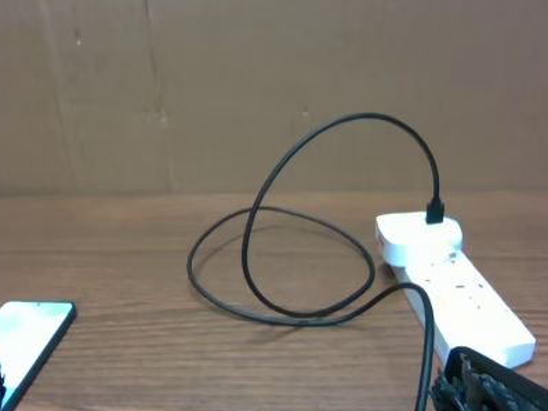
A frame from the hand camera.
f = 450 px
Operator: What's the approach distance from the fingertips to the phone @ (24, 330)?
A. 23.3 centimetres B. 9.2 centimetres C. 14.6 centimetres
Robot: A
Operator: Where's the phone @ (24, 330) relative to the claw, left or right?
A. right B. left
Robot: B
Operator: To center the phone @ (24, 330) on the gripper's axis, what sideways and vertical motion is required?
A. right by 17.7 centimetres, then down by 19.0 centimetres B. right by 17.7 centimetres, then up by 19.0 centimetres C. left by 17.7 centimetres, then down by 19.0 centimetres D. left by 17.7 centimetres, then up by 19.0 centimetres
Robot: C
